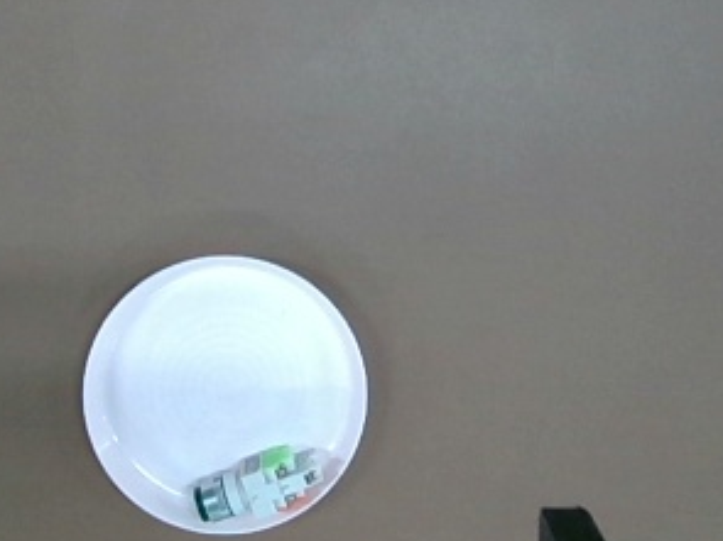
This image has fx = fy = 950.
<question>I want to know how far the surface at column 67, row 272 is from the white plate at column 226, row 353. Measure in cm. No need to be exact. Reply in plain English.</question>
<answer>Between the surface at column 67, row 272 and the white plate at column 226, row 353, the distance is 12 cm.</answer>
